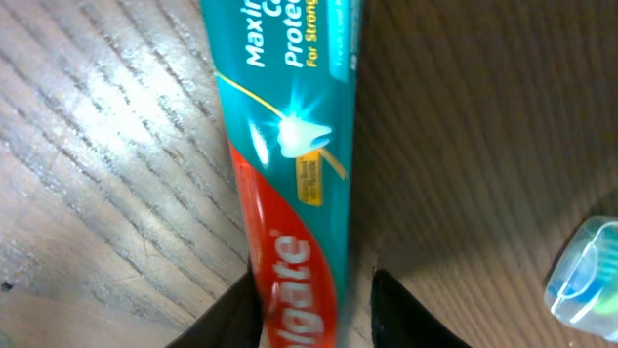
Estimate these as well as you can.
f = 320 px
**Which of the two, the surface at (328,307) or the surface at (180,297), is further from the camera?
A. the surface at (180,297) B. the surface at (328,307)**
A

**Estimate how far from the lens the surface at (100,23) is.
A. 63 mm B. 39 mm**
A

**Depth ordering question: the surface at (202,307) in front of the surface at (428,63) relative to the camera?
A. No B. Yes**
A

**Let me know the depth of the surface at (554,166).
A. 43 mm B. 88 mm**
B

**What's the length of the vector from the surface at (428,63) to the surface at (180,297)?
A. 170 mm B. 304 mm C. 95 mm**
C

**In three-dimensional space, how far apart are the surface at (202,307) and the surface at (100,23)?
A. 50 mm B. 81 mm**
B

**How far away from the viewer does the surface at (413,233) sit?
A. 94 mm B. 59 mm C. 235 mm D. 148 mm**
A

